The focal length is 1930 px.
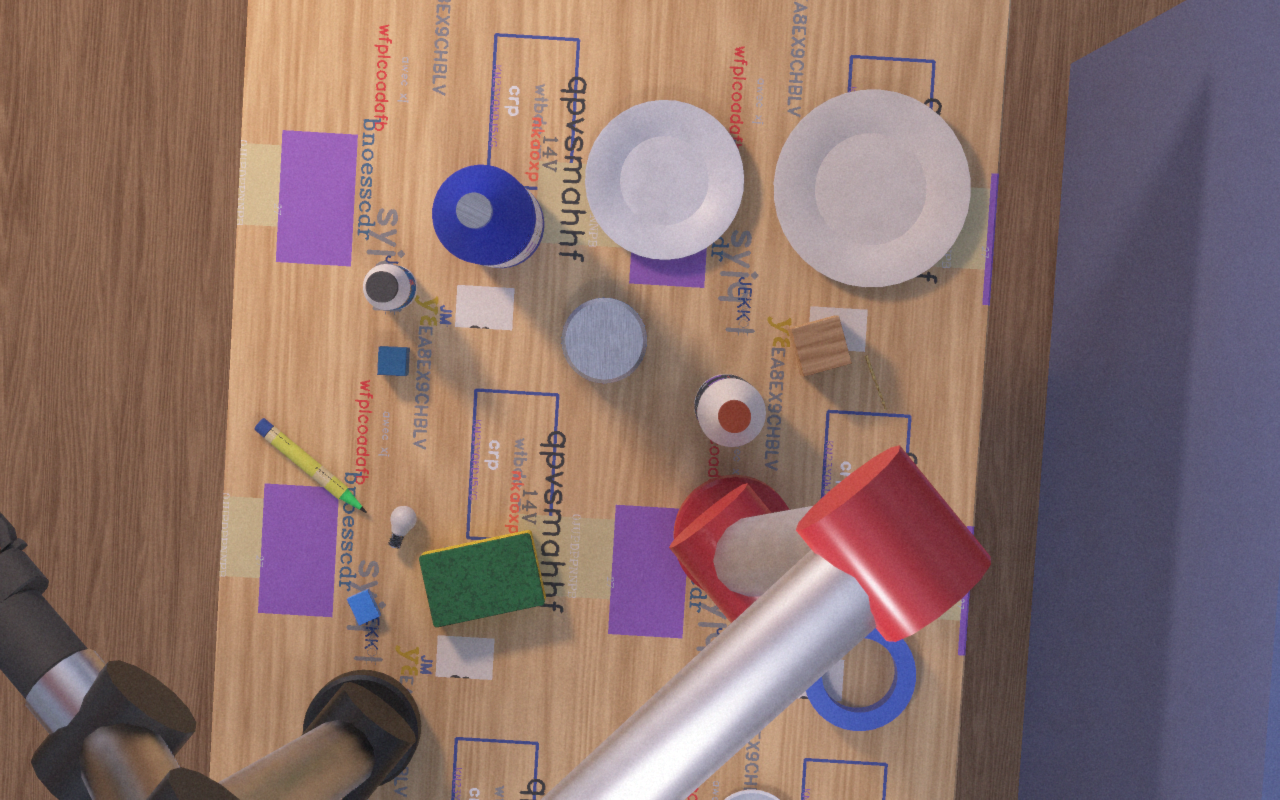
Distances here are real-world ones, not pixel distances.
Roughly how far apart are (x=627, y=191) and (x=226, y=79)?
3.692ft

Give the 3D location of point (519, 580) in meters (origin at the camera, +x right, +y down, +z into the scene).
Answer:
(-0.120, 0.180, 1.931)

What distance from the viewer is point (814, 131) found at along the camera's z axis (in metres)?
1.927

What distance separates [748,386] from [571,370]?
0.719ft

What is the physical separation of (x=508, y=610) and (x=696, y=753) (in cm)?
59.0

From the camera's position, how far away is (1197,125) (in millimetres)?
2166

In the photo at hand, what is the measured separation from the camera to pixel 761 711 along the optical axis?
1360 mm

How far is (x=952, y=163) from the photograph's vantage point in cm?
192.8

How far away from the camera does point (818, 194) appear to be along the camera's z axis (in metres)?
1.938

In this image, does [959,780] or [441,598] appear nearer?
[441,598]

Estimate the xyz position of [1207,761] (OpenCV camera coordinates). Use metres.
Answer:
(0.584, 0.372, 1.989)

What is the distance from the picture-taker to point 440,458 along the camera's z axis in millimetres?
1957

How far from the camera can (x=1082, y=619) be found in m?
2.568

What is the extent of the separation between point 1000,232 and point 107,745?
1754 mm

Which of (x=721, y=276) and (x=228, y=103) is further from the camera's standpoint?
(x=228, y=103)

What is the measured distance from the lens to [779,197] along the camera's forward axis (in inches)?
75.90

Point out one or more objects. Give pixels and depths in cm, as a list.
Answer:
- cube [393,361]: 192.4 cm
- can [604,340]: 191.5 cm
